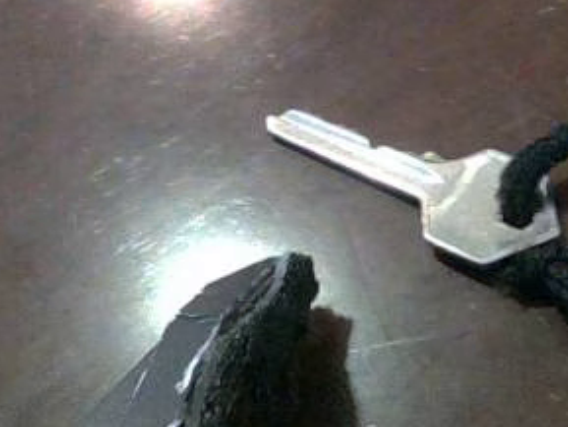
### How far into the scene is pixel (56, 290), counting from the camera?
Looks like 137 millimeters.

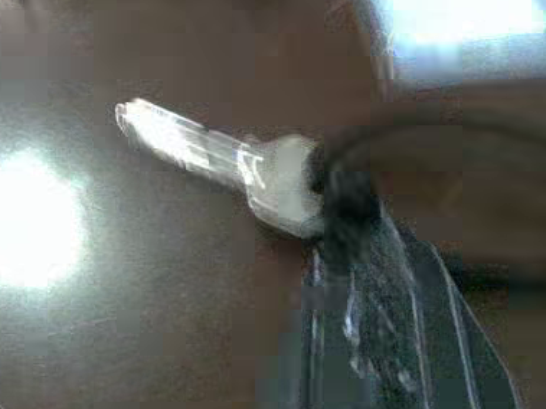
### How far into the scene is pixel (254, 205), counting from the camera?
Looks like 106 millimeters.

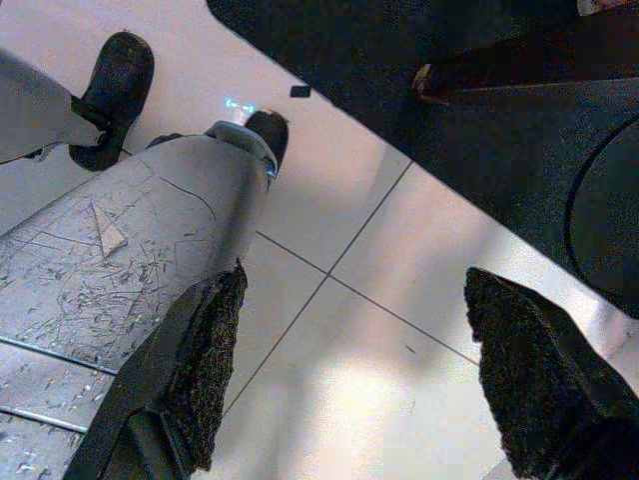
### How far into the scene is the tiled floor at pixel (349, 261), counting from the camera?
Looks like 686 millimeters.

